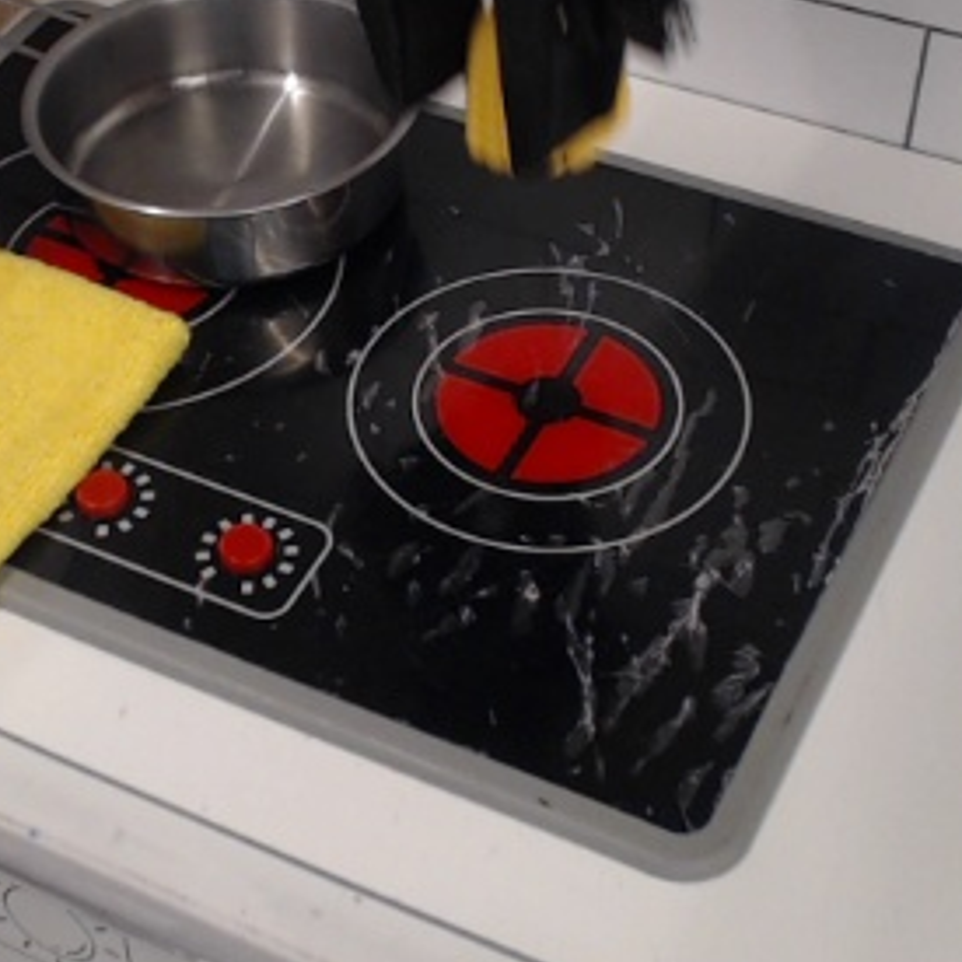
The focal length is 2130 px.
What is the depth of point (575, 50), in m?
0.420
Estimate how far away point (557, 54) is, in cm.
41.9
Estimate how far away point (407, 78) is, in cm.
46.7
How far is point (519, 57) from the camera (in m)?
0.427
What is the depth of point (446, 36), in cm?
47.0
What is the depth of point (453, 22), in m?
0.469
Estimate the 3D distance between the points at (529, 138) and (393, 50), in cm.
4.0
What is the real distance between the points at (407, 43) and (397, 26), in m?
0.006
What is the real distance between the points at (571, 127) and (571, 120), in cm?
0.2
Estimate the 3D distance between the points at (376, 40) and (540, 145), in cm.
4.8
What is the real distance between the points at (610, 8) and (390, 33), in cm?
6.2
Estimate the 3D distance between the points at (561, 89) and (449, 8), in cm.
5.2
